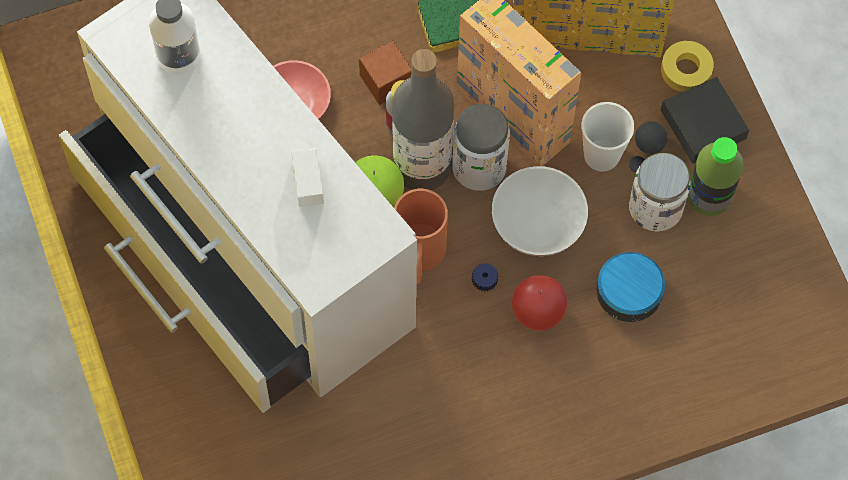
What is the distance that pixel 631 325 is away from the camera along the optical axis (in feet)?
9.236

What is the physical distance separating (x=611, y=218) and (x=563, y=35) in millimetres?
255

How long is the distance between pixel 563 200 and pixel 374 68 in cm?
30.1

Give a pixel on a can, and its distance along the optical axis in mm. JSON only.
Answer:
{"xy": [630, 286], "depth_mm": 2798}

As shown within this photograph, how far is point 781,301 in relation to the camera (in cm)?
282.9

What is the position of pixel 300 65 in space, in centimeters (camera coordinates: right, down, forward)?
(-16.3, -23.0, 292.3)

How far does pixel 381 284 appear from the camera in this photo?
2582 mm

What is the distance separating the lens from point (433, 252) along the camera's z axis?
9.163 feet

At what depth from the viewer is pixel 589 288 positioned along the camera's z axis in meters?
2.834

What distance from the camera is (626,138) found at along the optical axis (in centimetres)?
285.1

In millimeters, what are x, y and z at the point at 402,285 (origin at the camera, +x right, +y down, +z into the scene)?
(-26, 54, 2639)

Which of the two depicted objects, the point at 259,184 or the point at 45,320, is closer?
the point at 259,184

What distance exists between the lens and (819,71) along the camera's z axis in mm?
3628

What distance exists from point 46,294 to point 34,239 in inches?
3.78

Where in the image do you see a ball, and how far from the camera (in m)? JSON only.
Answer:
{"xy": [651, 137], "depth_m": 2.870}

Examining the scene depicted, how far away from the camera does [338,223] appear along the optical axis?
8.361 ft

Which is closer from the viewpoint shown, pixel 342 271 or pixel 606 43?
pixel 342 271

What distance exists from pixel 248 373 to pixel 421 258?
267mm

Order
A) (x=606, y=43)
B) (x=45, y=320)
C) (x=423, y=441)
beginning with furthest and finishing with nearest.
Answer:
(x=45, y=320), (x=606, y=43), (x=423, y=441)
